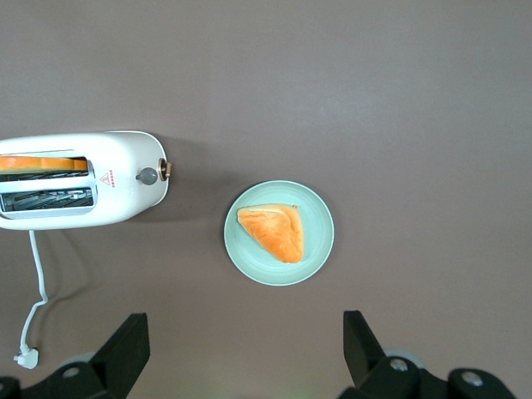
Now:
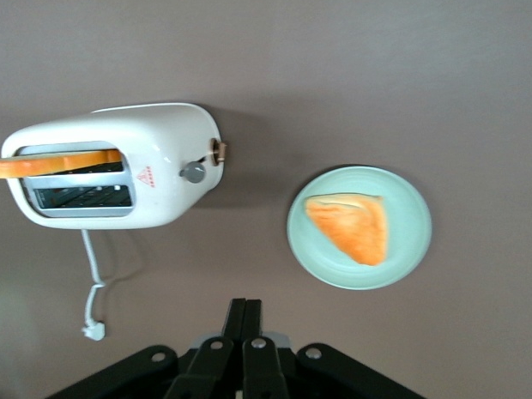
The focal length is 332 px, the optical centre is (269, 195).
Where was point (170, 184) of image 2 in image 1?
[128, 185]
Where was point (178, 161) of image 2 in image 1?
[136, 168]
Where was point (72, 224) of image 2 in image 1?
[33, 224]
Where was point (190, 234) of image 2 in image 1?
[136, 247]
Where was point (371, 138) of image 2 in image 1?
[287, 160]
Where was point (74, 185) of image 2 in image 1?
[39, 189]
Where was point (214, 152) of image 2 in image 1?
[161, 169]
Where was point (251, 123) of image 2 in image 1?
[193, 149]
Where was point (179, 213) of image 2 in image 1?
[133, 212]
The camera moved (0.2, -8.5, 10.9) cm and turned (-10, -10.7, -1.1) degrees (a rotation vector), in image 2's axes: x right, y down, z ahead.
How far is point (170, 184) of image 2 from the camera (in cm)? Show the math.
Match in image 1: (128, 185)
Lens distortion: small
Without the rotation = (128, 185) rotated by (10, 10.7, 1.1) degrees = (195, 126)
Shift in y = 126 - 184 = -58 px
Pixels from centre = 126 - 195 = -69 px
Depth = (focal length * move down - pixels from centre * move ahead) / shift = (332 * (-8.5) - (-69) * 10.9) / (-58) = (-2822 - (-752.1)) / (-58) = -2069.9 / (-58) = 35.7 cm
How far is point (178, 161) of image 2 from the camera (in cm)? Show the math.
Match in image 1: (136, 168)
Lens distortion: small
Without the rotation = (136, 168) rotated by (10, 10.7, 1.1) degrees = (202, 109)
Shift in y = 109 - 161 = -52 px
Pixels from centre = 109 - 195 = -86 px
Depth = (focal length * move down - pixels from centre * move ahead) / shift = (332 * (-8.5) - (-86) * 10.9) / (-52) = (-2822 - (-937.4)) / (-52) = -1884.6 / (-52) = 36.2 cm
